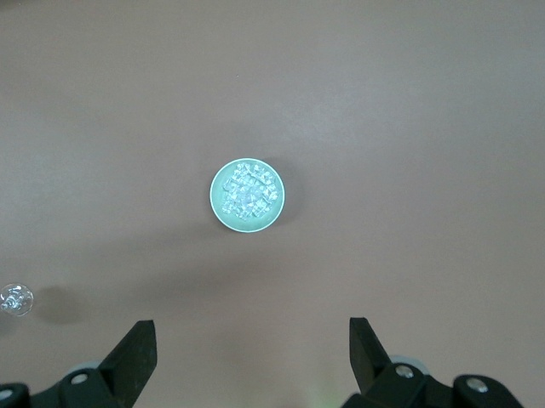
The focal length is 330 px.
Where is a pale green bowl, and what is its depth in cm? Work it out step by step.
Position in the image: (254, 224)
Opposite edges: (221, 169), (273, 221)
Span in pixels = sqrt((273 - 221)^2 + (221 - 169)^2) = 74 px
Actual span: about 13.5 cm
Distance from the camera = focal length * actual span / span in pixels = 330 * 13.5 / 74 = 60.2 cm
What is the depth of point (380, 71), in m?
0.615
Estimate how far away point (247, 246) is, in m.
0.658
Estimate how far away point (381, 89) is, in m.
0.620
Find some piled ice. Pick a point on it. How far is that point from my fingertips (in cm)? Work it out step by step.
Where the fingertips would meet: pixel (252, 325), depth: about 16.4 cm
Piled ice: pixel (252, 193), depth: about 61.9 cm
Ahead = object depth - fingertip depth = 61.9 - 16.4 = 45.5 cm
Right of the fingertips: about -3.0 cm
Down from the fingertips: about -8.2 cm
Distance = sqrt(ahead^2 + right^2 + down^2) = sqrt(45.5^2 + (-3.0)^2 + (-8.2)^2) = 46.3 cm
